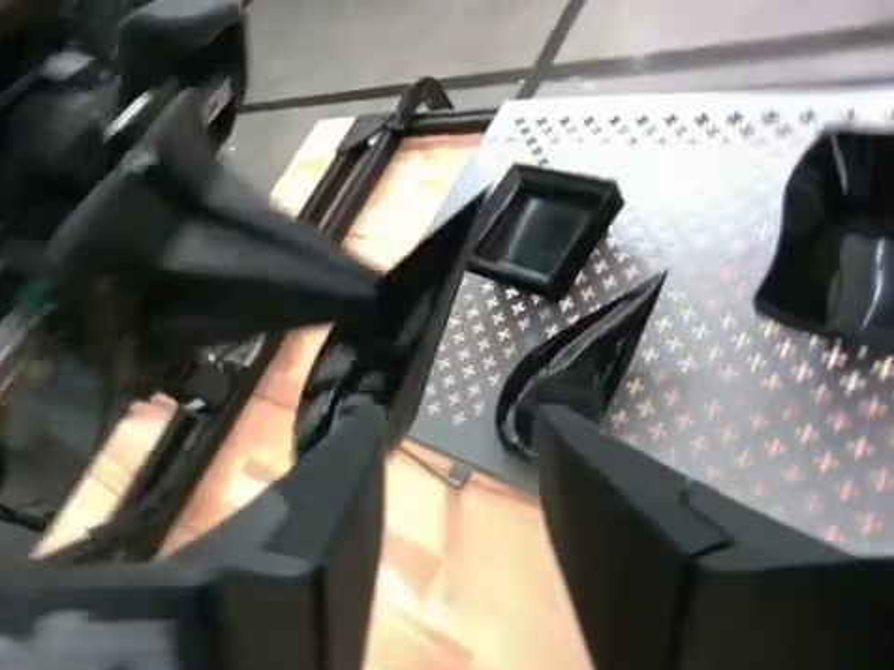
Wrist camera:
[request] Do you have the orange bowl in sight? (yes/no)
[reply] No.
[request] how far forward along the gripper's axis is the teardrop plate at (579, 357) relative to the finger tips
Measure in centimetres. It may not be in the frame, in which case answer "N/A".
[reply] Approx. 14.8 cm.
